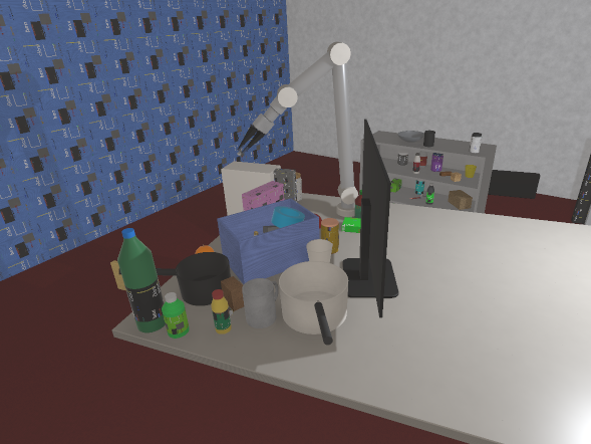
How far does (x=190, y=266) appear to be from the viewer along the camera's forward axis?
134.4cm

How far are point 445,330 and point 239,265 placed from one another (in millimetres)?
659

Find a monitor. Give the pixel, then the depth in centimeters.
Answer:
(372, 232), 116.3 centimeters

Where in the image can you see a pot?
[199, 271]

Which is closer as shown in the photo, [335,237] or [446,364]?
[446,364]

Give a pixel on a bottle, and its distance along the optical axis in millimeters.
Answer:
(221,312), 1097 millimeters

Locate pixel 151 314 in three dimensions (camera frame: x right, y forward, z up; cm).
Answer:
(-40.8, 112.7, -26.3)

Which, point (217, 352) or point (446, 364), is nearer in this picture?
point (446, 364)

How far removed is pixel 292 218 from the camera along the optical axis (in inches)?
53.73

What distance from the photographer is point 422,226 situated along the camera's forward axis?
1636 mm

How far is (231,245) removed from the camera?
134.1 cm

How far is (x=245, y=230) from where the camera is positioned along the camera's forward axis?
1.48 metres

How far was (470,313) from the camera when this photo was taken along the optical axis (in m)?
1.15

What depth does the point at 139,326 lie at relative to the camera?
114.7 cm

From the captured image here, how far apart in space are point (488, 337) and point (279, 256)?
67.0 cm

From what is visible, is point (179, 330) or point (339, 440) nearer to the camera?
point (179, 330)

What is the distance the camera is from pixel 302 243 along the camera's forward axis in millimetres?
1387

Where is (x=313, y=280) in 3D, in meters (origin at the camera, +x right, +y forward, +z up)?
(0.057, 1.261, -0.187)

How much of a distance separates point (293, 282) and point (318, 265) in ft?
0.31

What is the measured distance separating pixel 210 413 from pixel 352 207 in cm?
124.4
